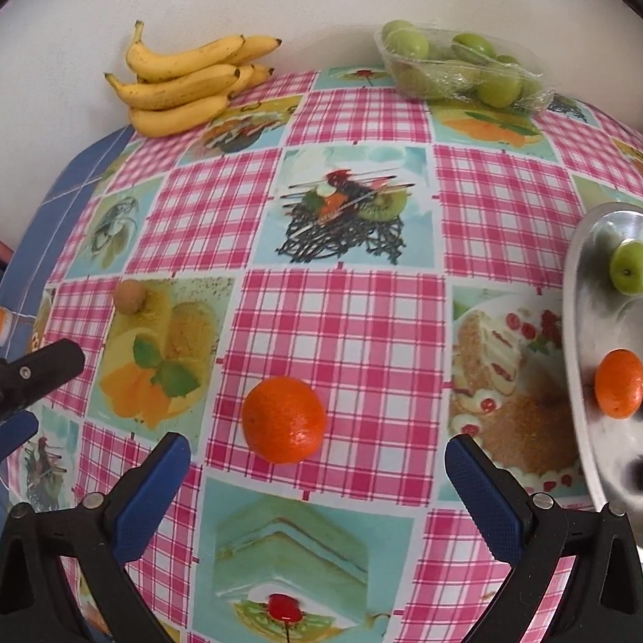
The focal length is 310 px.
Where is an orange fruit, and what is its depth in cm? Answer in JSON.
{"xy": [282, 413], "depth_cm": 12.5}
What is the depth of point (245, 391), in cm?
16.8
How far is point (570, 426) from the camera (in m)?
0.120
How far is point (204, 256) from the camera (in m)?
0.207
